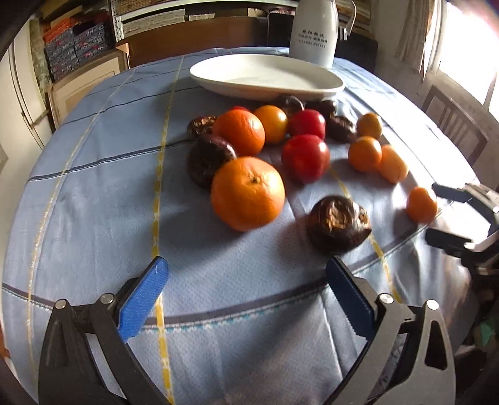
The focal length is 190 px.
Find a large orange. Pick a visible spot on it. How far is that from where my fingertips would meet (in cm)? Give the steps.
Where the fingertips would meet: pixel (246, 255), depth ≈ 13.1 cm
Large orange: pixel (246, 187), depth ≈ 10.5 cm
Forward = object depth - fingertip depth = 10.5 - 13.1 = -2.6 cm
Right of the fingertips ≈ 0.0 cm
Down from the fingertips ≈ -4.4 cm
Distance = sqrt(forward^2 + right^2 + down^2) = sqrt((-2.6)^2 + 0.0^2 + (-4.4)^2) = 5.1 cm
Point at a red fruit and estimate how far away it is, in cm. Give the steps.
Position in the image: (305, 158)
Edge pixels: (288, 140), (323, 174)
Size in pixels = sqrt((323 - 288)^2 + (174 - 140)^2) = 49 px
True size ≈ 3.8 cm
Distance from the camera = focal length * true size / size in pixels = 190 * 3.8 / 49 = 14.7 cm
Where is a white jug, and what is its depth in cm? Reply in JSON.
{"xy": [319, 50], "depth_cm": 37.6}
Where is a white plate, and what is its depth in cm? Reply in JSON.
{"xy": [250, 76], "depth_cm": 29.5}
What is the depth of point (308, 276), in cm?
11.2
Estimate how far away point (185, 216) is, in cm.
13.6
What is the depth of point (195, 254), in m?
0.119
